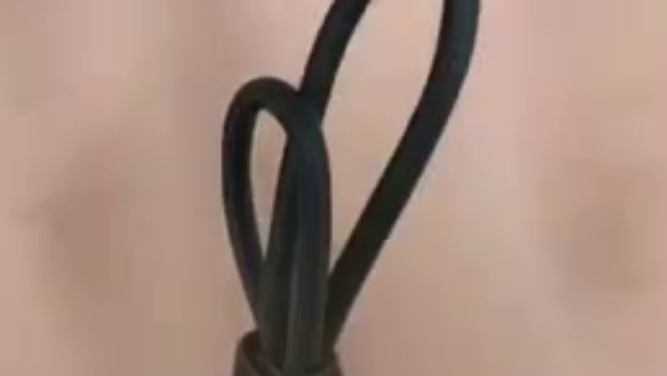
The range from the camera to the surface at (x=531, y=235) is 6 inches.
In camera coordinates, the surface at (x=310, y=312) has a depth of 4 inches.
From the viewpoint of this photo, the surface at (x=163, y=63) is 6 inches away.
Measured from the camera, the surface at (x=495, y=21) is 6 inches away.
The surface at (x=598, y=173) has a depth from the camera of 6 inches.
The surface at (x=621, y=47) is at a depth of 6 inches.
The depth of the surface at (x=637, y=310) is 6 inches.
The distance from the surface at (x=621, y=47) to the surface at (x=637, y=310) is 2 inches.
